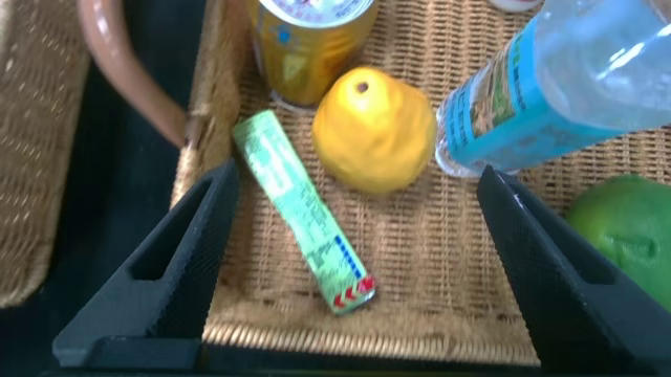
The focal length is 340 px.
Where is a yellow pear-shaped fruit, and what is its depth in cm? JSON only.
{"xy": [374, 129], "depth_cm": 16.6}
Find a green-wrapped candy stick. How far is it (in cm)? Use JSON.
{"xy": [300, 213], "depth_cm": 19.9}
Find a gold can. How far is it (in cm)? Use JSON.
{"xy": [311, 43], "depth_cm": 15.6}
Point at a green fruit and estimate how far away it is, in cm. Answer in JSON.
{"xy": [624, 236], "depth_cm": 18.4}
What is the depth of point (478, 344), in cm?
16.2
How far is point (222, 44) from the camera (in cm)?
17.8
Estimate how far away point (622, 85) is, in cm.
11.7
